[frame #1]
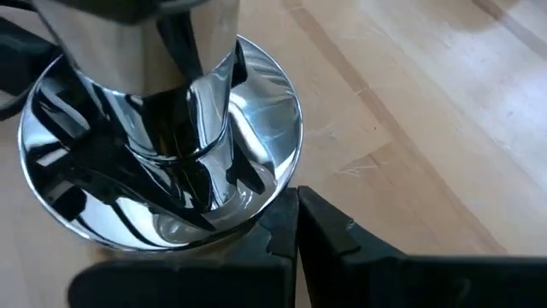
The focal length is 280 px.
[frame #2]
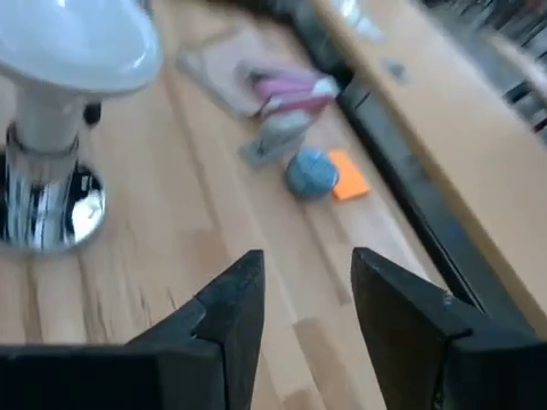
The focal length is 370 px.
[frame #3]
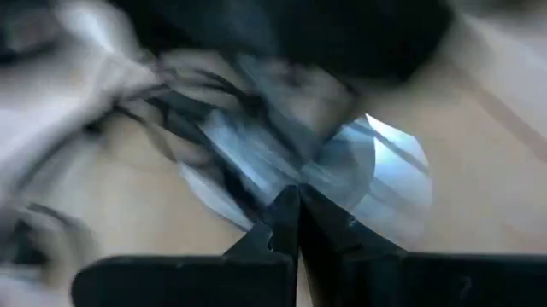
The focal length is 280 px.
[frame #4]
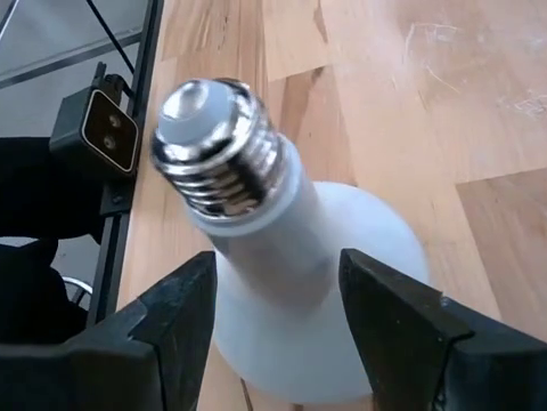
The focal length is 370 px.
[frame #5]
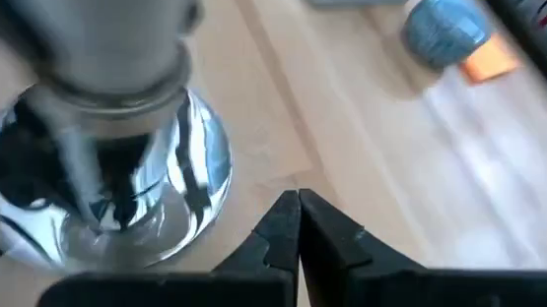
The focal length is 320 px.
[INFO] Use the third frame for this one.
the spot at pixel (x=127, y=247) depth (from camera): 153 millimeters
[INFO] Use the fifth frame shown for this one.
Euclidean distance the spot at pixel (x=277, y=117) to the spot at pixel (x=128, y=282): 166 millimeters
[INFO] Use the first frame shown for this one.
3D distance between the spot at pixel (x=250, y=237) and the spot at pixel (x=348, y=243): 23 millimeters
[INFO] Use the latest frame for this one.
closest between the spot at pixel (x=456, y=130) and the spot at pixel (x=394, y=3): the spot at pixel (x=456, y=130)
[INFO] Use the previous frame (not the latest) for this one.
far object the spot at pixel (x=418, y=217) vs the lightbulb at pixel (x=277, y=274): the spot at pixel (x=418, y=217)
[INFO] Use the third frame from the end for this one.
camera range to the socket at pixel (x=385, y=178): 144 millimeters
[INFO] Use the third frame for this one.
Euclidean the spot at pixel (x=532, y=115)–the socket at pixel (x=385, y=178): 85 millimeters
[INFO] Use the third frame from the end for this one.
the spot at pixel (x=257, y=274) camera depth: 35 millimeters
